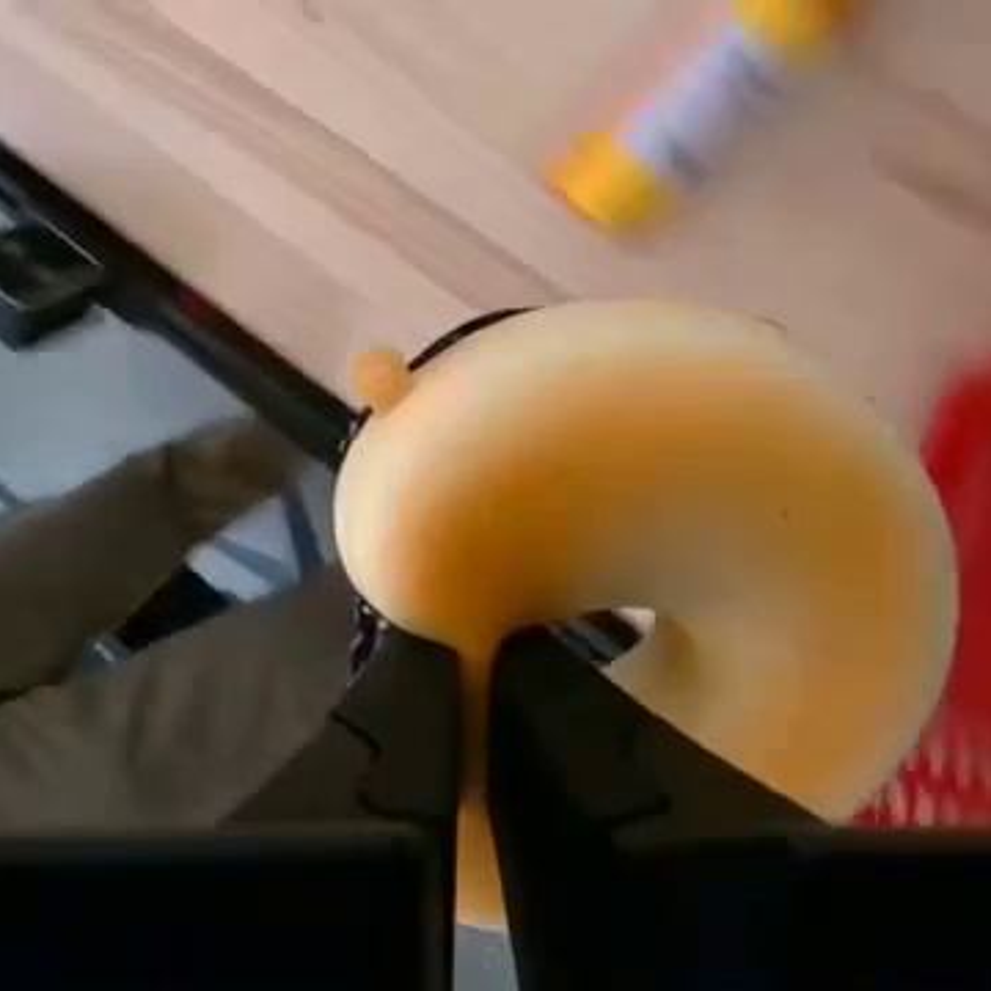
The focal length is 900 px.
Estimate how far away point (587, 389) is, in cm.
9.2
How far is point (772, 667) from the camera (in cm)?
10.2
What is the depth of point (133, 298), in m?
0.378
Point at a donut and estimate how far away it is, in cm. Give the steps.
Position in the image: (653, 562)
Edges: (434, 640), (928, 483)
Size in the image = sqrt((928 - 434)**2 + (640 - 483)**2) = 518 px
Actual size ~ 5.7 cm
Depth = focal length * actual size / size in the image = 900 * 5.7 / 518 = 9.9 cm
